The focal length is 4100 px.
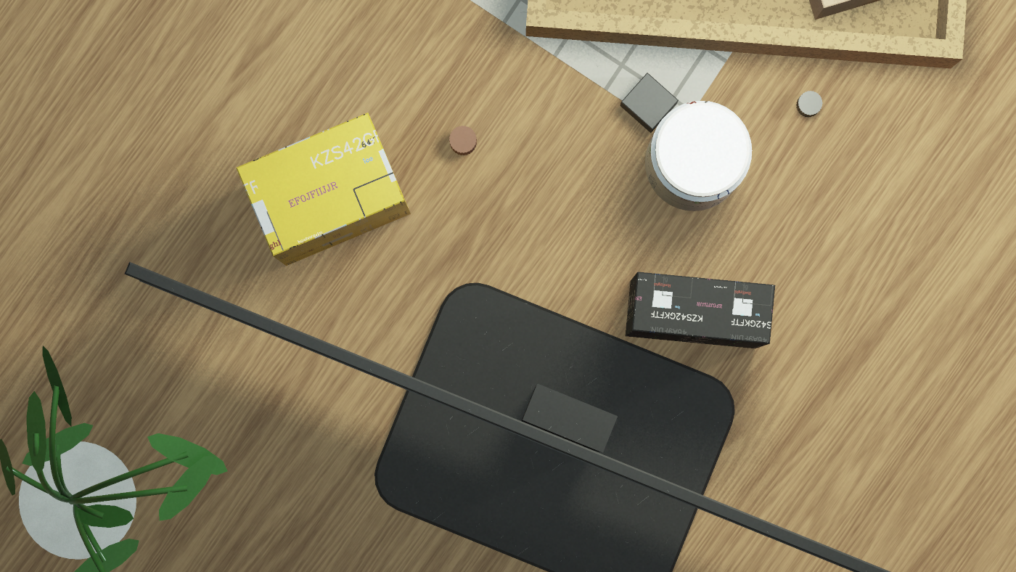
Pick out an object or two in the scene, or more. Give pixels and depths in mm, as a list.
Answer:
- cap (463, 140): 2859 mm
- box (699, 310): 2718 mm

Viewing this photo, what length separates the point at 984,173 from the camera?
9.467 ft

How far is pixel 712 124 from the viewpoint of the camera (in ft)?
8.997

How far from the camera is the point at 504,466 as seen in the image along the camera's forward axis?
2869 millimetres

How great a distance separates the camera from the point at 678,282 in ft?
8.919

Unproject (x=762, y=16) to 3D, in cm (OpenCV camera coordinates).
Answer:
(17.9, -19.0, 288.5)

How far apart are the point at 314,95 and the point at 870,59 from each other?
1.282ft

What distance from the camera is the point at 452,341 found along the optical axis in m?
2.872

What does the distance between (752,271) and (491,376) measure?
0.198 meters

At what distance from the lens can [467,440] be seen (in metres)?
2.869

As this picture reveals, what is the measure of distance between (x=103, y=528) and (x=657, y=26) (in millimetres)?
512

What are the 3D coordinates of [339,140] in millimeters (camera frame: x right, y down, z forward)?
(-112, -97, 2721)

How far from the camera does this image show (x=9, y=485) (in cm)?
272.8

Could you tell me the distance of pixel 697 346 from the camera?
288.1cm

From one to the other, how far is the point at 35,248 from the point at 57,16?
0.164 metres
